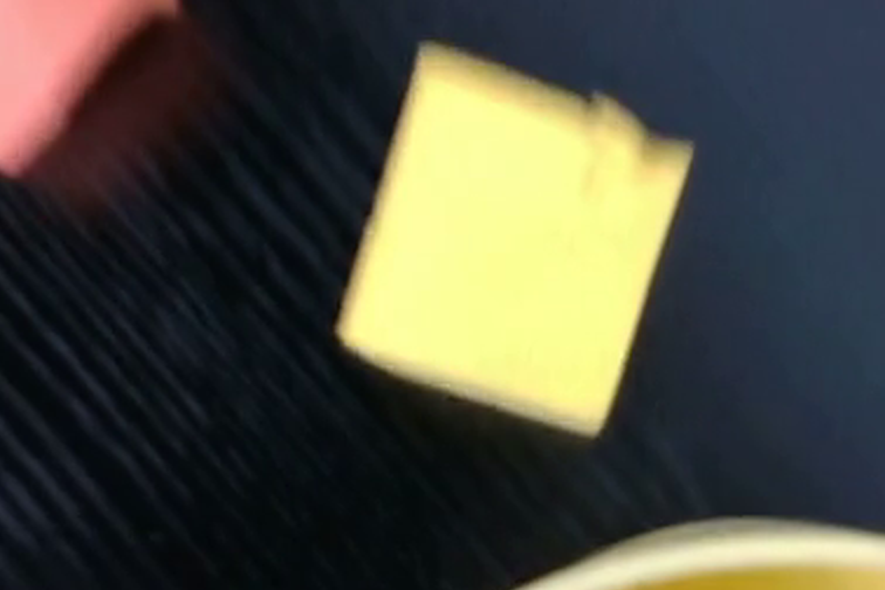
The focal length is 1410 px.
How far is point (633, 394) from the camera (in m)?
0.212
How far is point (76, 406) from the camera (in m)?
0.210
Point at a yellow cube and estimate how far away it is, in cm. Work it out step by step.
Position in the image: (527, 197)
Endpoints: (461, 395), (560, 93)
Span in pixels = sqrt((560 - 461)**2 + (395 - 93)**2) = 318 px
Physical span ~ 4.7 cm
Distance from the camera = focal length * physical span / span in pixels = 1410 * 4.7 / 318 = 20.8 cm
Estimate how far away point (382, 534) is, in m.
0.211
